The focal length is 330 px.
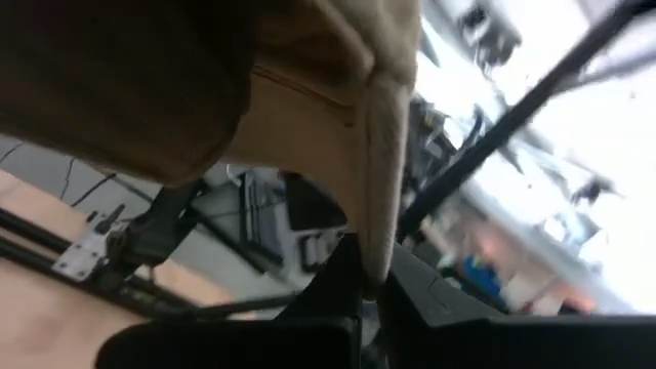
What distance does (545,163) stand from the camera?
415.4 centimetres

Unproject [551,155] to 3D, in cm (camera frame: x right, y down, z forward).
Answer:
(281.4, -41.9, 418.2)

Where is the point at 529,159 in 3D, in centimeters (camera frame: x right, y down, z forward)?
(254.8, -37.0, 422.5)

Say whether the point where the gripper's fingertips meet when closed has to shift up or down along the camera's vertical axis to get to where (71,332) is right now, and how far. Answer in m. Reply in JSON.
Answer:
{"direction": "down", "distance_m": 0.207}

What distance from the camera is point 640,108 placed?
3060mm

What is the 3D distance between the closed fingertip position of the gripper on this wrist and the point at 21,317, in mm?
616

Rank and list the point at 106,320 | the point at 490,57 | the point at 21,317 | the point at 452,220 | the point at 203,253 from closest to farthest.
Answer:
the point at 21,317 < the point at 106,320 < the point at 203,253 < the point at 490,57 < the point at 452,220

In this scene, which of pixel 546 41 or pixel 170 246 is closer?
pixel 170 246

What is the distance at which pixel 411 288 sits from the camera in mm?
68

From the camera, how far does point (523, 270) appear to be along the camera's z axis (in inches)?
163.38

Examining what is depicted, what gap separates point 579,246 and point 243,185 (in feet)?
14.497

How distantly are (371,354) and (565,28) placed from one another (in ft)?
11.790

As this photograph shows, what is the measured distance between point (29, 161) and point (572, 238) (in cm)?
520.6

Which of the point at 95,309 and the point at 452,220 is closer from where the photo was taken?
the point at 95,309

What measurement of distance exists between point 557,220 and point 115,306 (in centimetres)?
478.8

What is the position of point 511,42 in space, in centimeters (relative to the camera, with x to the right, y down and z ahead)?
(197.1, -158.3, 357.3)

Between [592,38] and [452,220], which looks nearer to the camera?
[592,38]

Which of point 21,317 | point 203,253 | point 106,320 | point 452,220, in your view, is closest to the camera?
point 21,317

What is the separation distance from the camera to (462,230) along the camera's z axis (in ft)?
14.837

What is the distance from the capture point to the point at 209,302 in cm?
77.6

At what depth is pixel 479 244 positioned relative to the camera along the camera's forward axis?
14.513 feet

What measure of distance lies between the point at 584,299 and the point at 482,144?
14.629ft

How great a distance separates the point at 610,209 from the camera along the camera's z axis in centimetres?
376.9

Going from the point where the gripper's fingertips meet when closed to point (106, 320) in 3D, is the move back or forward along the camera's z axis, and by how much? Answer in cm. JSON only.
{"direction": "forward", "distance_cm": 46.0}

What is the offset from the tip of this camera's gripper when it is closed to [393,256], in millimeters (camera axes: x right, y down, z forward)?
(6, -1, -23)

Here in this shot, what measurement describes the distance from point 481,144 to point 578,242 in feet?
14.517

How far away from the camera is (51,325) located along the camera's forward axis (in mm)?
502
